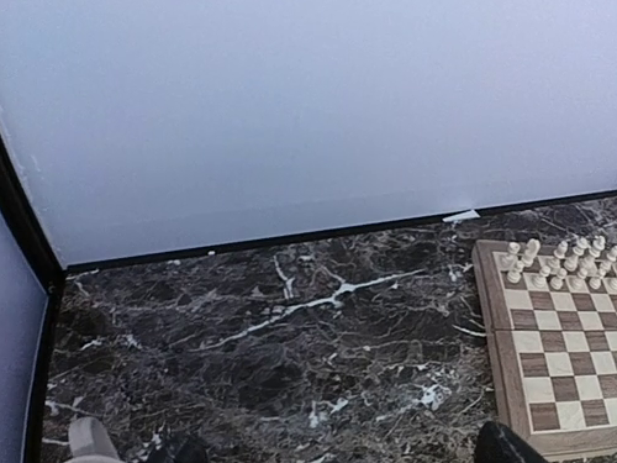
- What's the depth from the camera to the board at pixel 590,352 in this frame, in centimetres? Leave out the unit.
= 38.2
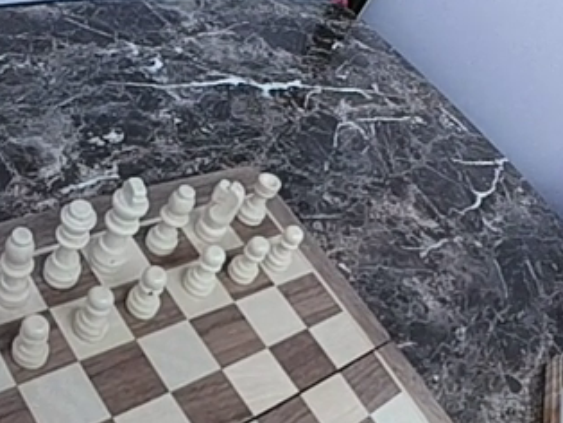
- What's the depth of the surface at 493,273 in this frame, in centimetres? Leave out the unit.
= 50.4
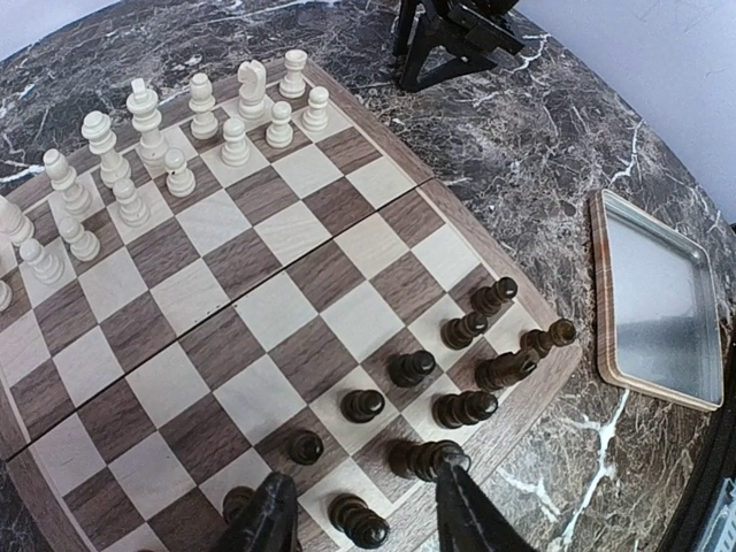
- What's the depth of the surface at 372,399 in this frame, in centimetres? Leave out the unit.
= 14.8
